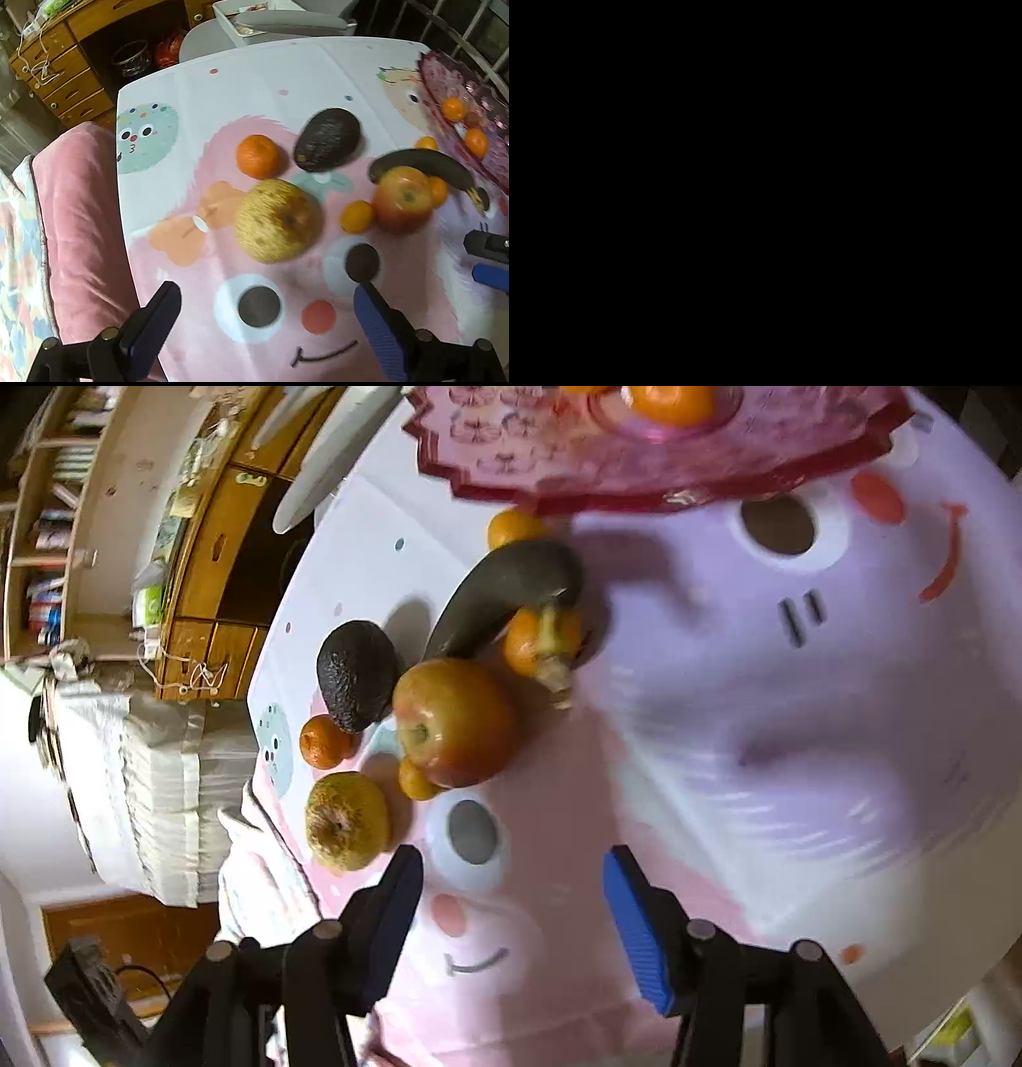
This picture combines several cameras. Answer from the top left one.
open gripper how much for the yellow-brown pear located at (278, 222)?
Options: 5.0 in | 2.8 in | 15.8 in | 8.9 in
2.8 in
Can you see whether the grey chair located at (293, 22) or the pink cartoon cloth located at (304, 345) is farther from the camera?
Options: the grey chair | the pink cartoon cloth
the grey chair
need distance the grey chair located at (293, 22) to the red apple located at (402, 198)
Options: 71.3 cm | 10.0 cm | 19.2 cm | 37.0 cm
37.0 cm
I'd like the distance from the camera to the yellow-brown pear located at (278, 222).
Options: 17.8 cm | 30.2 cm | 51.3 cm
17.8 cm
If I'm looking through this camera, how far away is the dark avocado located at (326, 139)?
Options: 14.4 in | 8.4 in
8.4 in
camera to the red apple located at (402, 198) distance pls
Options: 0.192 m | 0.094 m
0.192 m
